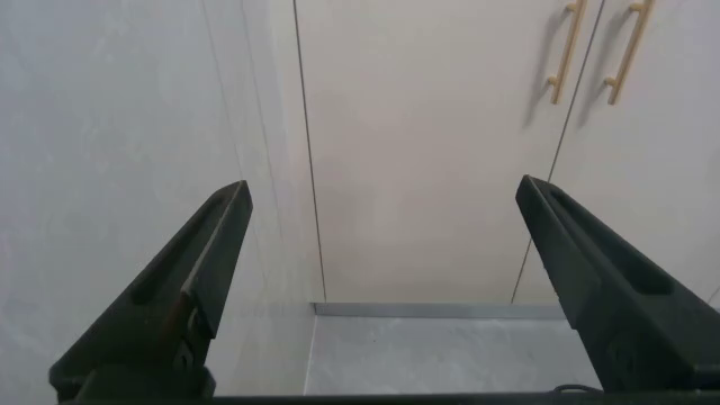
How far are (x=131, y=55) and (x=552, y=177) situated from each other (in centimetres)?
60.7

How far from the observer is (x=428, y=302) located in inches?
31.48

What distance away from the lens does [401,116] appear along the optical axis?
559 mm

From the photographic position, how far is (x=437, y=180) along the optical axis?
62.0cm

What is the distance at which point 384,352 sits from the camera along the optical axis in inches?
30.83

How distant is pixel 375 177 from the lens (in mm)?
621

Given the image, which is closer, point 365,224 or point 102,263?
point 102,263

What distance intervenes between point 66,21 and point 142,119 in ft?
0.207

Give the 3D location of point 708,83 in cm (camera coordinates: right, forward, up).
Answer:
(50.1, 52.2, 17.6)

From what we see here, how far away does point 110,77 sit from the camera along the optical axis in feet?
0.643

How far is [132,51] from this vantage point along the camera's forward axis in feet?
0.697

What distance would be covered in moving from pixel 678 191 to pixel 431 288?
46.6 centimetres

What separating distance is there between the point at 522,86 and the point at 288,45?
33.7cm

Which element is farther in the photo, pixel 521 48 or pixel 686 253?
pixel 686 253

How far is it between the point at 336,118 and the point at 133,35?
0.366 meters

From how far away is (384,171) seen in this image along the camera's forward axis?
61.5cm

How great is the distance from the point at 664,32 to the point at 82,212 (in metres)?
0.669

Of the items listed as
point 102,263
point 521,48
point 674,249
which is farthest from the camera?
point 674,249

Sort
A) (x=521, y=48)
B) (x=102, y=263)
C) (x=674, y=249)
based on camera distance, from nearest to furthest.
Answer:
1. (x=102, y=263)
2. (x=521, y=48)
3. (x=674, y=249)

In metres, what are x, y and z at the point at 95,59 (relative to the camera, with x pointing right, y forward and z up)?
(-0.135, 0.185, 0.075)

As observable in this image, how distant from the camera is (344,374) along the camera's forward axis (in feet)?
2.447

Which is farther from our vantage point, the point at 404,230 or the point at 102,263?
the point at 404,230

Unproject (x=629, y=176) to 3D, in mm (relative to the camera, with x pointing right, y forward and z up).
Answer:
(450, 606, 50)
